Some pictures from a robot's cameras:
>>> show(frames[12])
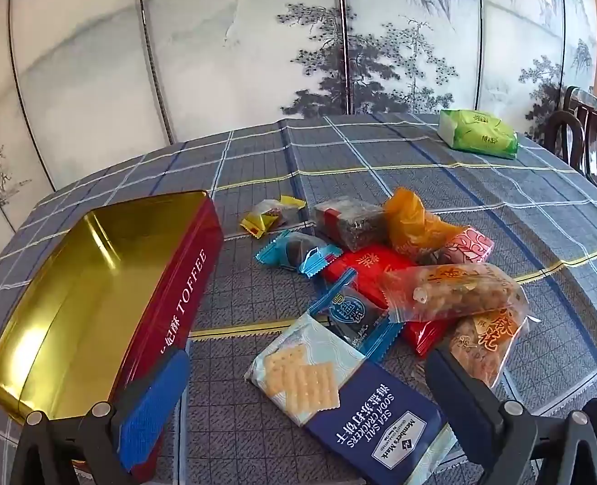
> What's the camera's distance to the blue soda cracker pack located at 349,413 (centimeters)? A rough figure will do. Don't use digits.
Twelve centimetres
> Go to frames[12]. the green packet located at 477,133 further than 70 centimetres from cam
No
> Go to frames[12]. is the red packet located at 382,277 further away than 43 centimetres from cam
No
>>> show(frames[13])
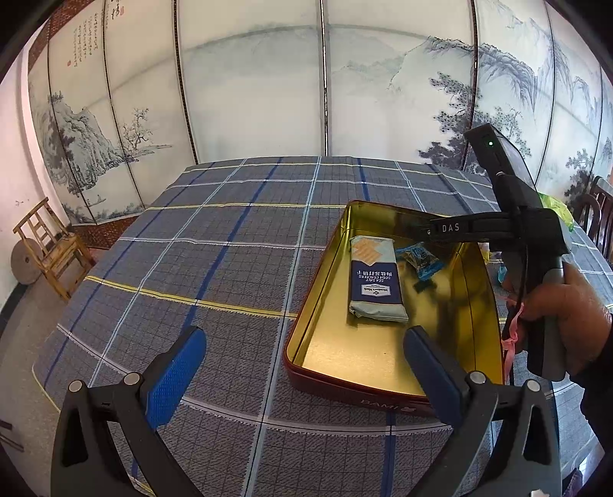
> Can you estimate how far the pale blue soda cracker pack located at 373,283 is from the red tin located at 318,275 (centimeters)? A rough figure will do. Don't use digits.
Six centimetres
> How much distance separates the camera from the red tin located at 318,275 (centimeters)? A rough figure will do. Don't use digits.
Twenty-two centimetres
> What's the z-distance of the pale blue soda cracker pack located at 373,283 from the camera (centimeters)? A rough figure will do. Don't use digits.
Twenty-four centimetres
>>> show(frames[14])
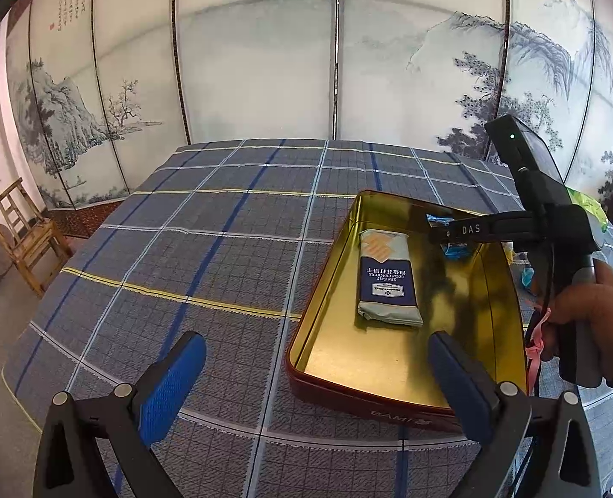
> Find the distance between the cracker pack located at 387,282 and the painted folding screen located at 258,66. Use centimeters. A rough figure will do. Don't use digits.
Seventy-one centimetres
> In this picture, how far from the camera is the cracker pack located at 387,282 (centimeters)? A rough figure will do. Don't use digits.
Twenty-four centimetres
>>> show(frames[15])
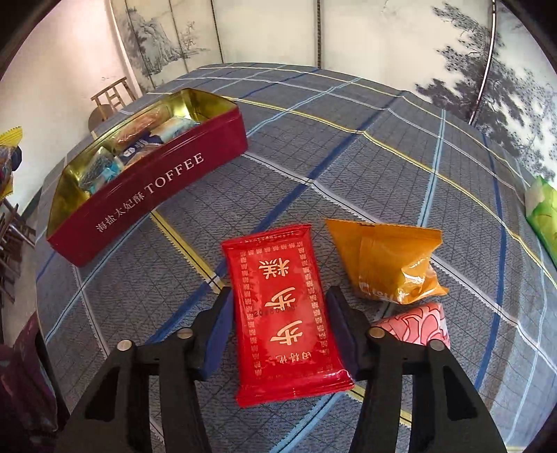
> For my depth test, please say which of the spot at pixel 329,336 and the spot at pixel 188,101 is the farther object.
The spot at pixel 188,101
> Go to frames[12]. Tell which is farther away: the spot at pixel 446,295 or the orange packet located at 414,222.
The orange packet located at 414,222
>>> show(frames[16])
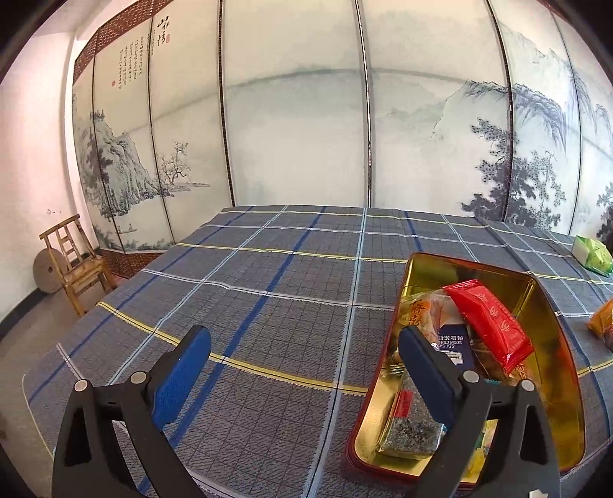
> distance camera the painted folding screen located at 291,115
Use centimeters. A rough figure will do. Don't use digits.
Sixty-five centimetres
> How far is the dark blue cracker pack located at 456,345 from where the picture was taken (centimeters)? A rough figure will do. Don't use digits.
Seventeen centimetres
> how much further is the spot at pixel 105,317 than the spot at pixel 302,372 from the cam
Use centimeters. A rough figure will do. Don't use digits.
Six centimetres
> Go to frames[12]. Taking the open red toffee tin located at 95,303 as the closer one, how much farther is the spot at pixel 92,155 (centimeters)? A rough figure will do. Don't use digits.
Forty-five centimetres
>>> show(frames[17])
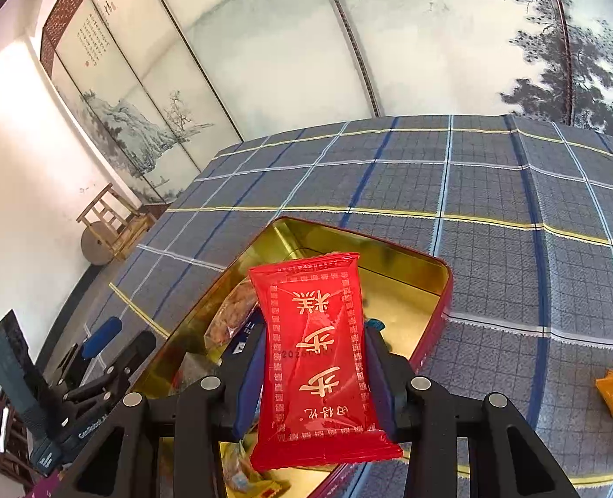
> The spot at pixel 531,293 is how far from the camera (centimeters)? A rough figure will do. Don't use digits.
Sixteen centimetres
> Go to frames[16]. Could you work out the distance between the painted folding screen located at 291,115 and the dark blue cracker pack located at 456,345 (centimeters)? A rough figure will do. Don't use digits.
Seventy-five centimetres
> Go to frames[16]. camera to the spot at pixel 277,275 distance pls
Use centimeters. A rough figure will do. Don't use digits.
Thirty-two centimetres
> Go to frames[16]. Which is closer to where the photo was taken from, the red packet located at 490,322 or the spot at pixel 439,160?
The red packet located at 490,322
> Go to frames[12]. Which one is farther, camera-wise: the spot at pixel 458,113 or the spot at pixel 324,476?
The spot at pixel 458,113
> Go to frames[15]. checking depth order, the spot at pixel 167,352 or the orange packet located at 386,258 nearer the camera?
The spot at pixel 167,352
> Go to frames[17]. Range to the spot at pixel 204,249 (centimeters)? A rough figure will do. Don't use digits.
Thirty-eight centimetres
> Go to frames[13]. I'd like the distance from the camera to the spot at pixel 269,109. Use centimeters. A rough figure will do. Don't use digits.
Sixty-five centimetres
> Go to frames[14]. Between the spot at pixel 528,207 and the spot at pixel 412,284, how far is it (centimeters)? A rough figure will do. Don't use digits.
Thirteen centimetres
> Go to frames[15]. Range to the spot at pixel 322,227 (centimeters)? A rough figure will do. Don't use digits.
Sixteen centimetres
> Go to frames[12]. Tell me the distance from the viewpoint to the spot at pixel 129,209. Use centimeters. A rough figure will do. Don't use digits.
Twenty-seven centimetres
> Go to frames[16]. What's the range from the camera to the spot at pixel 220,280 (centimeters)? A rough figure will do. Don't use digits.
Thirty-two centimetres
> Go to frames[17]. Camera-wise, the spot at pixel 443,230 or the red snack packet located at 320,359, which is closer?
The red snack packet located at 320,359
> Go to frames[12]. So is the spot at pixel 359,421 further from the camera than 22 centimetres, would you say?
No
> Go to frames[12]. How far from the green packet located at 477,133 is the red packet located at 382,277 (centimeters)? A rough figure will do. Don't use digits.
Thirty-seven centimetres
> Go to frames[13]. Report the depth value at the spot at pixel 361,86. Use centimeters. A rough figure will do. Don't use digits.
Fifty-six centimetres
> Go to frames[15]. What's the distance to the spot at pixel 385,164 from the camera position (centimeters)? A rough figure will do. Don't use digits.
Nineteen centimetres
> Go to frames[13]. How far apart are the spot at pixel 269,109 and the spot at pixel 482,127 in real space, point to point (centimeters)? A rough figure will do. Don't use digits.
Sixty-nine centimetres
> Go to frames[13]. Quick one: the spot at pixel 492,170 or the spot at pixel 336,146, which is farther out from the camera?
The spot at pixel 336,146
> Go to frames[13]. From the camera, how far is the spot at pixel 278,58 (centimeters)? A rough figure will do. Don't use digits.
Fifty-two centimetres
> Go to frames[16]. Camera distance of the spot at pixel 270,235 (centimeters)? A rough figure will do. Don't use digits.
Forty-six centimetres
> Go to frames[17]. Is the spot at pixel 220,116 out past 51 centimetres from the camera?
Yes
